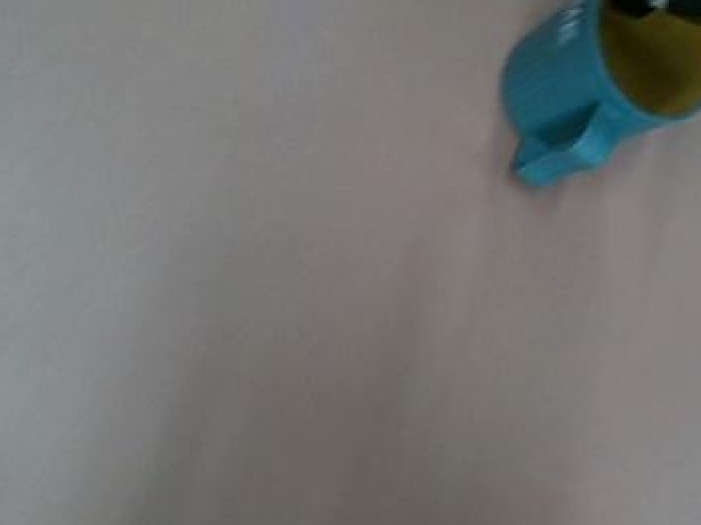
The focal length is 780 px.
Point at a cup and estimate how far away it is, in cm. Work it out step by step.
Position in the image: (592, 76)
Edge pixels: (552, 17), (640, 133)
Apparent size = √((640 − 552)² + (133 − 17)²) = 146 px
True size ≈ 7.6 cm
Depth = focal length × true size / apparent size = 780 × 7.6 / 146 = 40.6 cm
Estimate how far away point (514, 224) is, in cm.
44.6
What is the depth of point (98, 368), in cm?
35.0
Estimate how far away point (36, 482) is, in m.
0.339
